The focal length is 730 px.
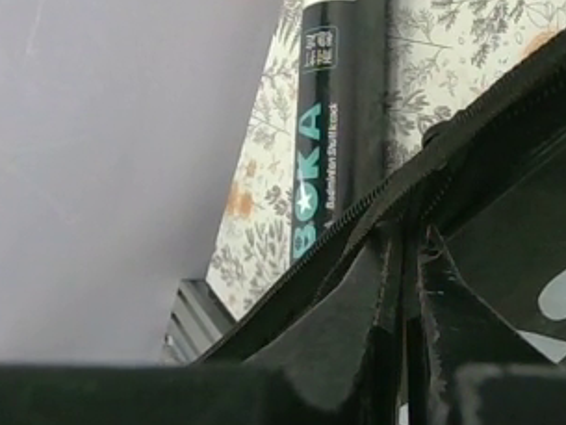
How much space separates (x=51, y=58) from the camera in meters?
0.73

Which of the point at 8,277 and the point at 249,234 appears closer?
the point at 249,234

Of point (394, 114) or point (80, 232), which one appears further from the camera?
point (80, 232)

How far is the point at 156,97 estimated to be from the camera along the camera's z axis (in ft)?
2.59

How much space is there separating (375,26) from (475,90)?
0.369ft

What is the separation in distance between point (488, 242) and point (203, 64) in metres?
0.66

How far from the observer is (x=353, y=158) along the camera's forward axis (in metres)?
0.54

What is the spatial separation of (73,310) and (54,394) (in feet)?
2.77

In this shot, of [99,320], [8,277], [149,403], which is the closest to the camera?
[149,403]

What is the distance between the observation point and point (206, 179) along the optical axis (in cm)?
84.8

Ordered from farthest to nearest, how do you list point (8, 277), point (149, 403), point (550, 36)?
point (8, 277)
point (550, 36)
point (149, 403)

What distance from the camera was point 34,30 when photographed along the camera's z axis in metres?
0.72

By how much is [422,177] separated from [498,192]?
2.5 cm

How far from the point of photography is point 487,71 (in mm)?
473

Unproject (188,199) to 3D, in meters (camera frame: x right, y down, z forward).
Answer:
(-0.103, -0.016, 0.850)

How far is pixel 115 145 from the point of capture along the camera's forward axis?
79.3 cm

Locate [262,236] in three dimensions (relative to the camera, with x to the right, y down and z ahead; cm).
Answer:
(-1.8, 2.3, 72.9)

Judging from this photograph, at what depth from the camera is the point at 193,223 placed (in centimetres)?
86.5

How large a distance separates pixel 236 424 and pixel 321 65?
518 millimetres

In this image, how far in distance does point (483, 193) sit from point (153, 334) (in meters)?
0.79

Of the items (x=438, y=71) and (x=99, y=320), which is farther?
(x=99, y=320)

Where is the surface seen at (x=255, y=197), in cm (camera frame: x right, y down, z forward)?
(-2.6, -1.6, 75.3)

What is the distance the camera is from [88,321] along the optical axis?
86.0 centimetres
